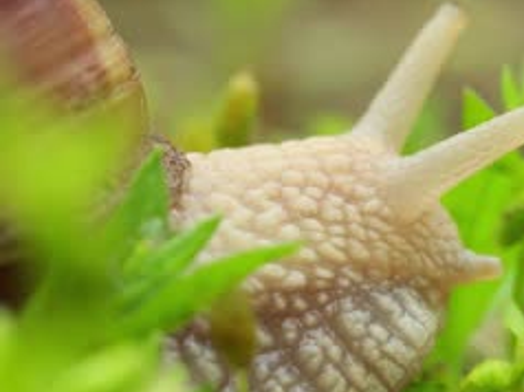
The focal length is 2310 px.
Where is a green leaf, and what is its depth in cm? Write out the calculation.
Position in the image: (199, 289)
Opposite edges: (122, 331), (296, 245)
Size in pixels = √((296 − 122)² + (331 − 245)²) = 194 px
Actual size ≈ 1.5 cm
Depth = focal length × actual size / size in pixels = 2310 × 1.5 / 194 = 17.9 cm
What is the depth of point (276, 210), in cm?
22.5
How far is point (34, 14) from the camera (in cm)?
20.5
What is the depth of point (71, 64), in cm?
20.6
